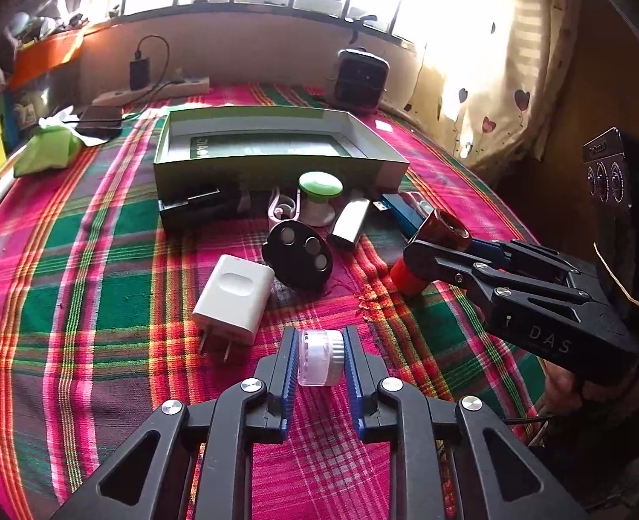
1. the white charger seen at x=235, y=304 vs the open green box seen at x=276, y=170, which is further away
the open green box
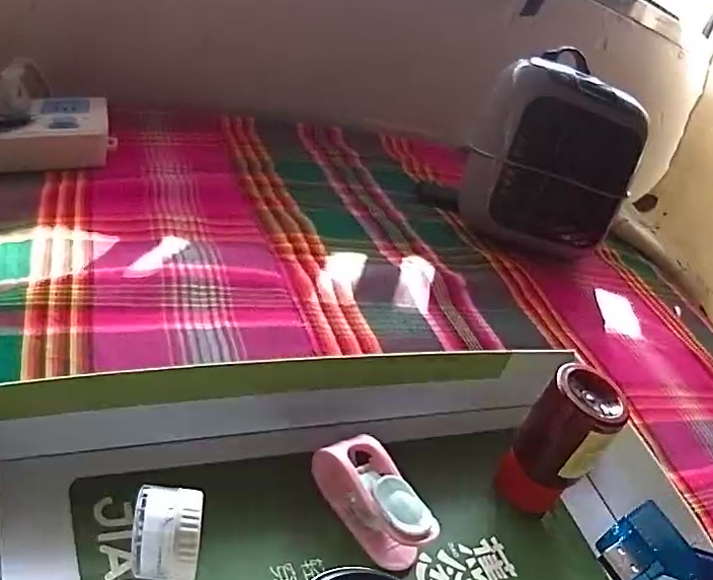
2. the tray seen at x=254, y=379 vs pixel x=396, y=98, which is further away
pixel x=396, y=98
